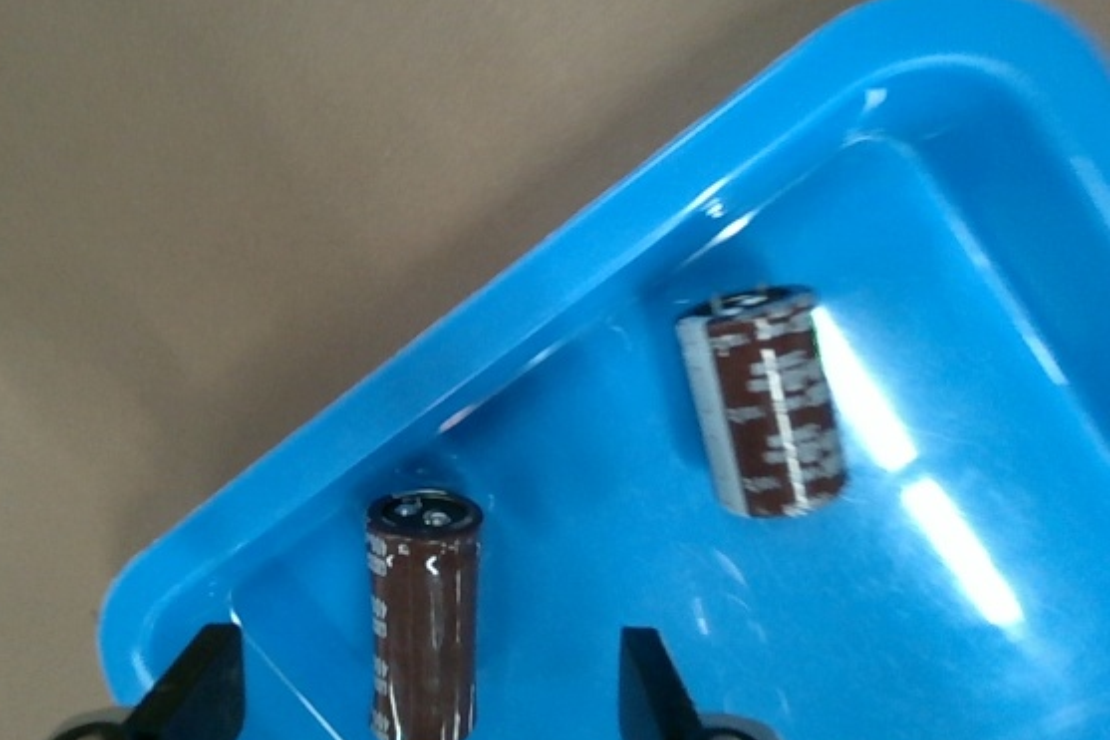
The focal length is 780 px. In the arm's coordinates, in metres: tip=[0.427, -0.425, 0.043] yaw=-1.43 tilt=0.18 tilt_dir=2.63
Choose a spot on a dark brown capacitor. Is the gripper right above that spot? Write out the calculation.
Dark brown capacitor: pixel (421, 533)
Spot straight below the gripper: (445, 626)
Offset right in the picture ≈ -0.005 m
Offset up in the picture ≈ 0.023 m
Picture right, in the arm's axes = (cos(yaw), sin(yaw)) = (cos(-1.43), sin(-1.43)) = (0.140, -0.990)
Picture up, in the arm's axes = (-sin(yaw), cos(yaw)) = (0.990, 0.140)
Move = offset right × picture right + offset up × picture up = -0.005 × (0.140, -0.990) + 0.023 × (0.990, 0.140) = (0.022, 0.008) m
Goal = tip + move = (0.427, -0.425) + (0.022, 0.008) = (0.449, -0.417) m
Length of the move = √(0.022² + 0.008²) = 0.023 m
Lined up (within 0.02 m)? 0.023 ≥ 0.02, so no
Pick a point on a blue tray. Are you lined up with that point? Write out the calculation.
Blue tray: pixel (913, 168)
Spot straight below the gripper: (445, 626)
Offset right in the picture ≈ 0.106 m
Offset up in the picture ≈ 0.104 m
Picture right, in the arm's axes = (cos(yaw), sin(yaw)) = (cos(-1.43), sin(-1.43)) = (0.140, -0.990)
Picture up, in the arm's axes = (-sin(yaw), cos(yaw)) = (0.990, 0.140)
Move = offset right × picture right + offset up × picture up = 0.106 × (0.140, -0.990) + 0.104 × (0.990, 0.140) = (0.118, -0.090) m
Goal = tip + move = (0.427, -0.425) + (0.118, -0.090) = (0.545, -0.515) m
Length of the move = √(0.118² + (-0.090)²) = 0.148 m
Lined up (within 0.02 m)? 0.148 ≥ 0.02, so no
